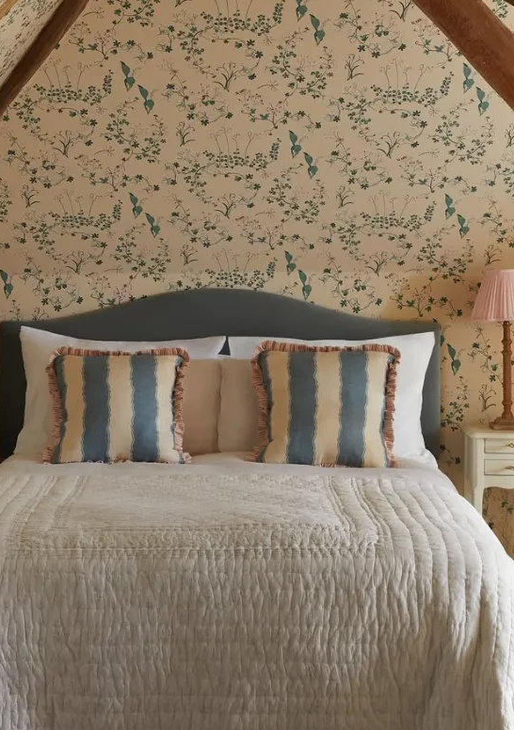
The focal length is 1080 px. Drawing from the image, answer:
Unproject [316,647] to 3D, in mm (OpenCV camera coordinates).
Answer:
(142, 673, 2576)

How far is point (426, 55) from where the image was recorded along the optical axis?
3784 millimetres

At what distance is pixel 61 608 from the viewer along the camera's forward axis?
2.59 m

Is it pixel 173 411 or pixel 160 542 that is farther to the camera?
pixel 173 411

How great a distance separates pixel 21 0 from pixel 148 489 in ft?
5.19

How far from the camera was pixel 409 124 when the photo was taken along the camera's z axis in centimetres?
403

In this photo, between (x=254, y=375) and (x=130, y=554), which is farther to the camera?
(x=254, y=375)

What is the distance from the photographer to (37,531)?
2759mm

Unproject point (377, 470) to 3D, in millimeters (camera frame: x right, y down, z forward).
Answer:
(411, 360, 3679)

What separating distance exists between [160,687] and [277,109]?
2.26 meters

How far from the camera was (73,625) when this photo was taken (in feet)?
8.46

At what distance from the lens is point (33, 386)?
166 inches

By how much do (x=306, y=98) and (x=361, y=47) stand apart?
0.97ft

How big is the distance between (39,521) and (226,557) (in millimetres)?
532

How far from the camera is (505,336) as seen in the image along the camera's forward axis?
14.0 ft

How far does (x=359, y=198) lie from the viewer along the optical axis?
14.1 feet

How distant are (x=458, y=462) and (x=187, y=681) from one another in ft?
7.19

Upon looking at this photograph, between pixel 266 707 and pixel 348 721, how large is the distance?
0.64ft

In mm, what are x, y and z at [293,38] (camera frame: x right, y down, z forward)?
(126, -1140, 3770)

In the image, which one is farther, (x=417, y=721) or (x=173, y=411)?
(x=173, y=411)

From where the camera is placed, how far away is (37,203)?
4.30 metres
